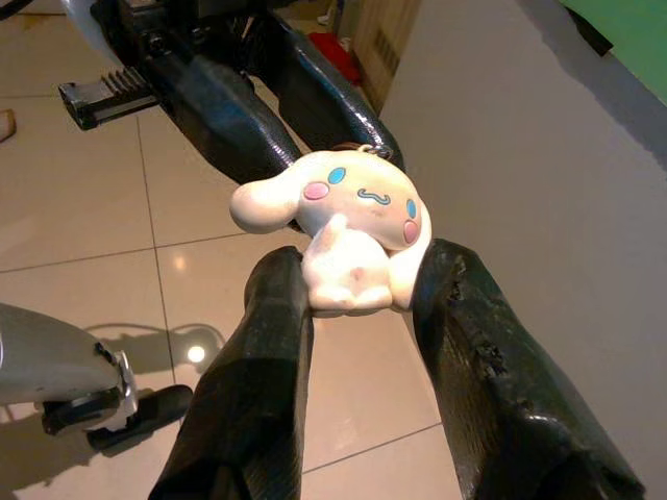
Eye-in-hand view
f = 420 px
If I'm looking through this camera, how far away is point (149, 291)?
90 centimeters
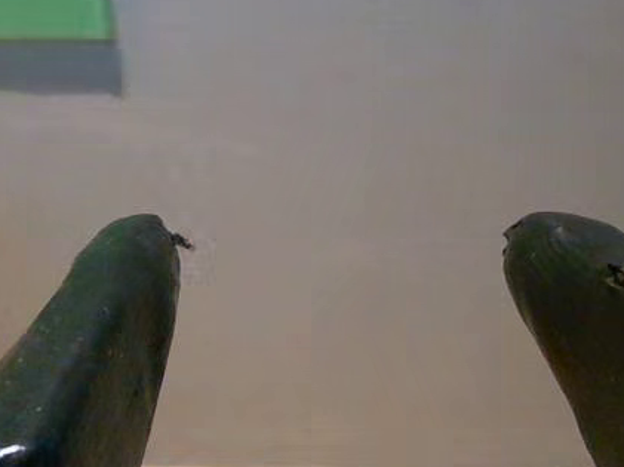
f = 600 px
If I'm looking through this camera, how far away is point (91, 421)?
6 centimeters
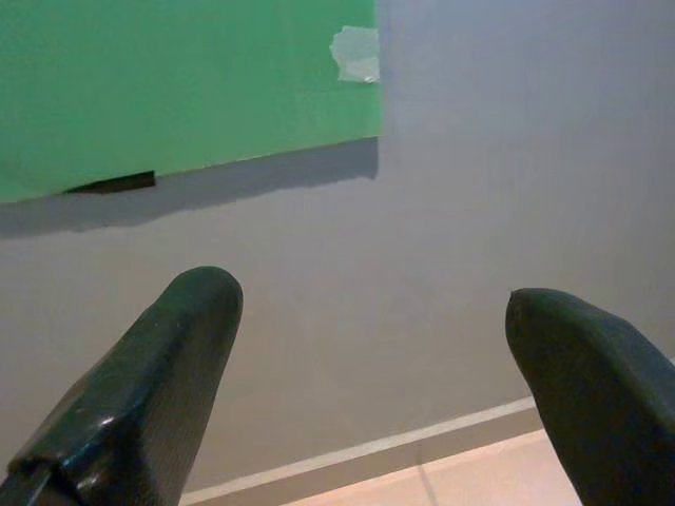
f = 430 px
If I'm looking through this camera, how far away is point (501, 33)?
40 centimeters
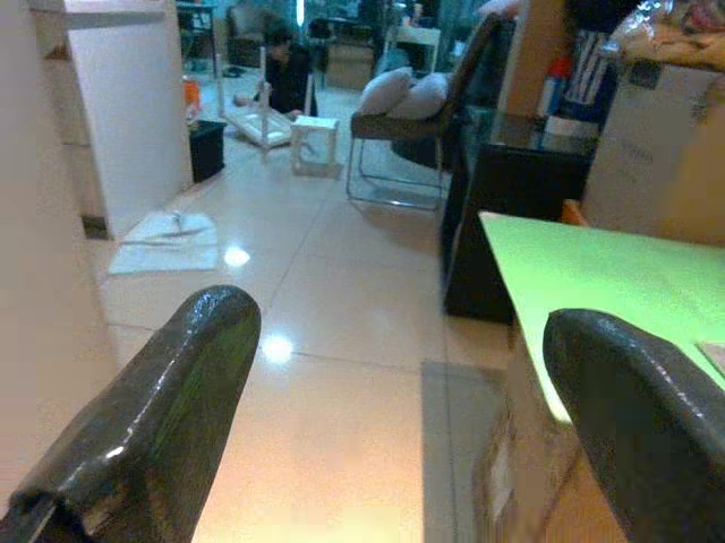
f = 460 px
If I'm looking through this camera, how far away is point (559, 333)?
10 centimeters
